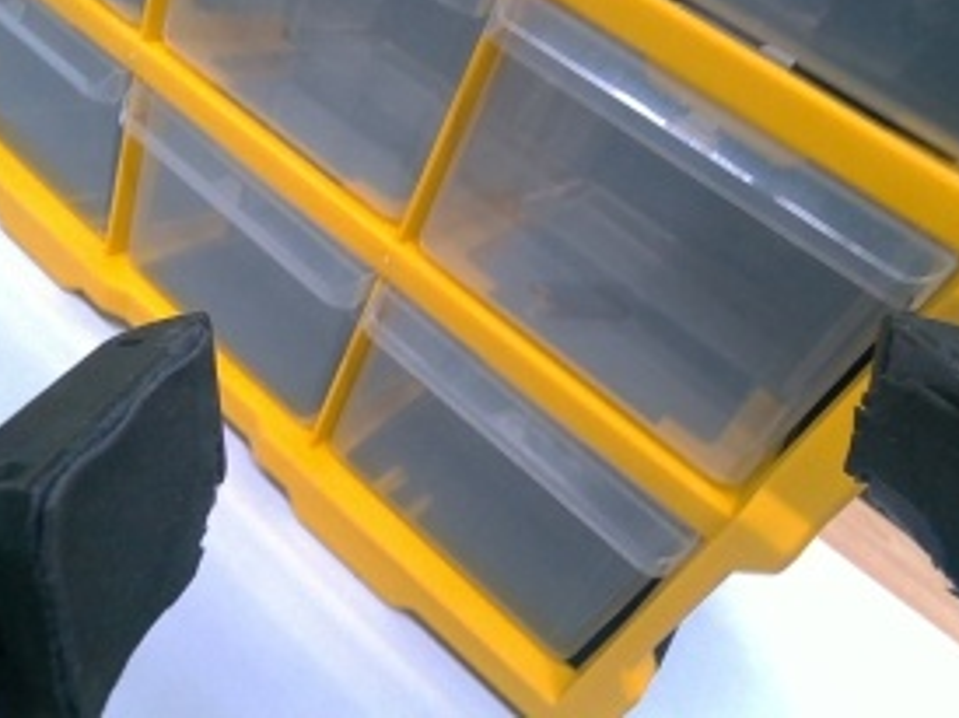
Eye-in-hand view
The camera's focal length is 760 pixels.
### Sanity check: how long is the drawer located at [705, 271] really in centimetres? Leave out the unit.
11

